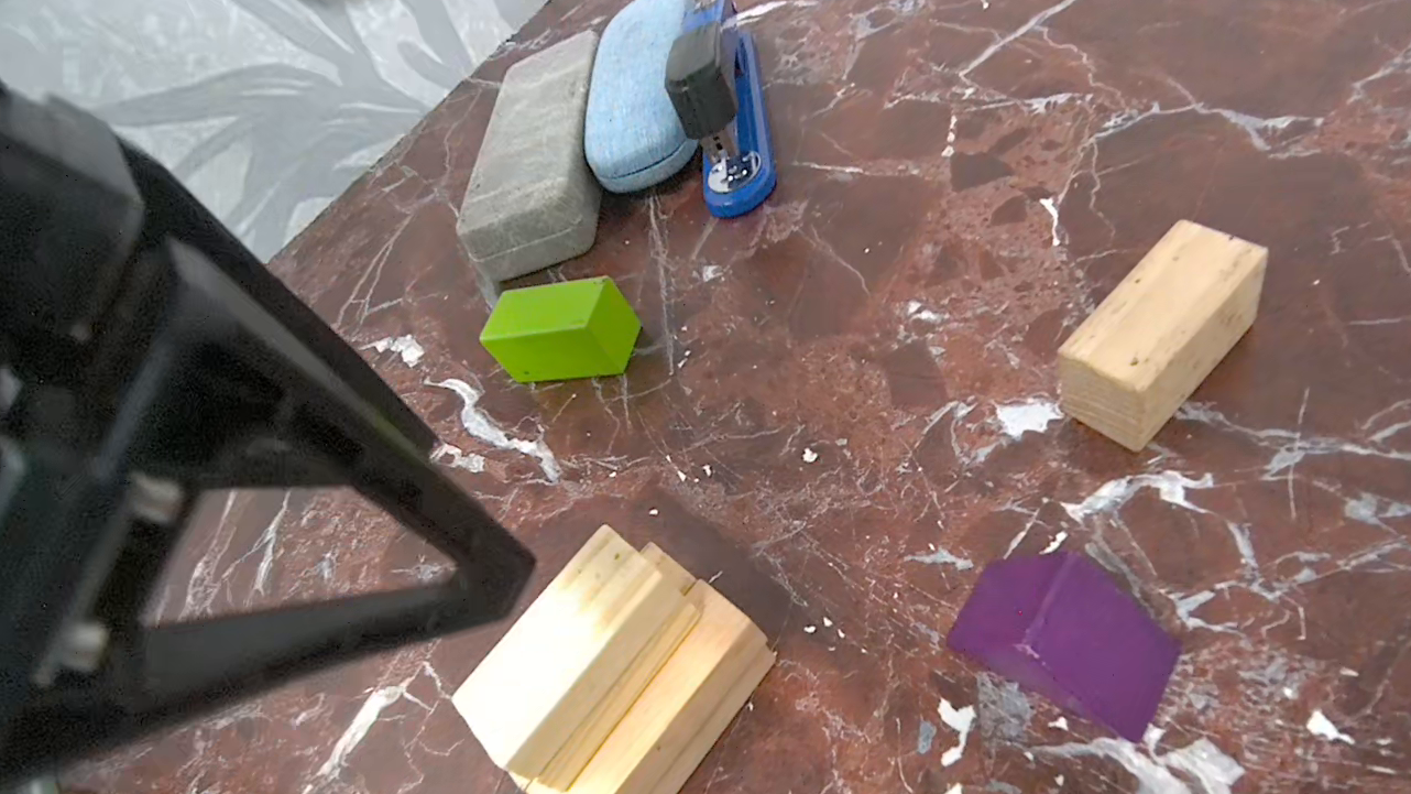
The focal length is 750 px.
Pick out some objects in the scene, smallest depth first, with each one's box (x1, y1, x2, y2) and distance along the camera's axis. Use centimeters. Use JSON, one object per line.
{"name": "purple block", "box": [948, 551, 1181, 741], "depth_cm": 18.9}
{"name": "wooden block", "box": [453, 526, 691, 785], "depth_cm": 19.1}
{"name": "wooden block", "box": [1059, 220, 1268, 450], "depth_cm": 21.7}
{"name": "green block", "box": [480, 276, 641, 383], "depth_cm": 31.8}
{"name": "gray case", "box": [458, 32, 601, 305], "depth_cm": 37.8}

